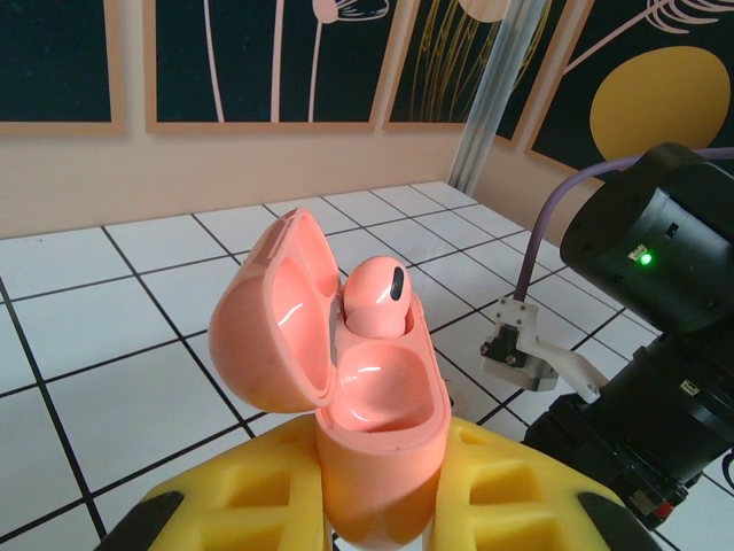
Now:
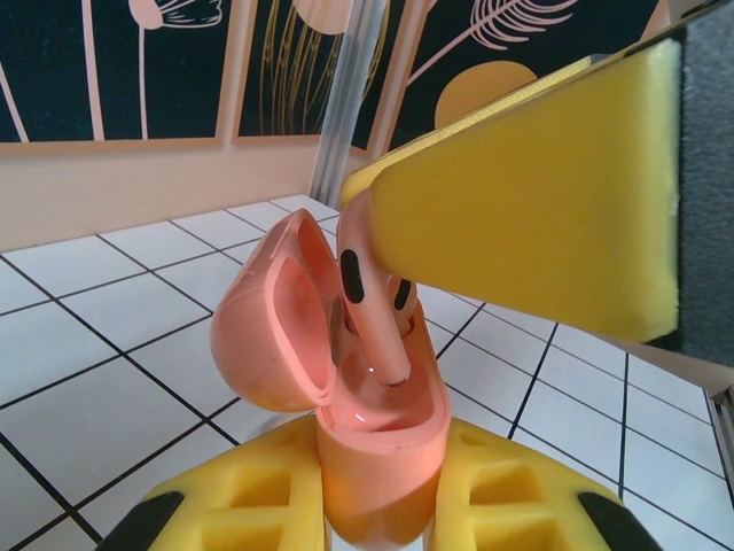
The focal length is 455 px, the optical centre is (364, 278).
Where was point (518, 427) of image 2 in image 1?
hidden
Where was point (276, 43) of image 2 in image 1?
[435, 32]
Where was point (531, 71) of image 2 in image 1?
[715, 56]
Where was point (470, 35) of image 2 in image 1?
[645, 18]
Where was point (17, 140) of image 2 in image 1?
[216, 120]
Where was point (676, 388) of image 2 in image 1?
out of view
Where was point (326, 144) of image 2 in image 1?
[470, 132]
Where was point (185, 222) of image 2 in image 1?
[334, 199]
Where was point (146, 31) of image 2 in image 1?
[323, 25]
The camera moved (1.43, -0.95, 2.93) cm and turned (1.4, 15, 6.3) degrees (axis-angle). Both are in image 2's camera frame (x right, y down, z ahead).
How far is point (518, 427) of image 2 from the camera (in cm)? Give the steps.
Match in image 1: hidden, so can't triangulate
Depth by eye ≈ 43.3 cm
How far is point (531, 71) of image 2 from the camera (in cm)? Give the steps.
Match in image 1: (715, 56)
Lens distortion: small
With the camera's turn undone = (715, 56) rotated by (-1.4, -15, -6.3) degrees = (531, 73)
Shift in y = 73 - 71 = 2 px, too small to triangulate
Depth by eye ≈ 67.1 cm
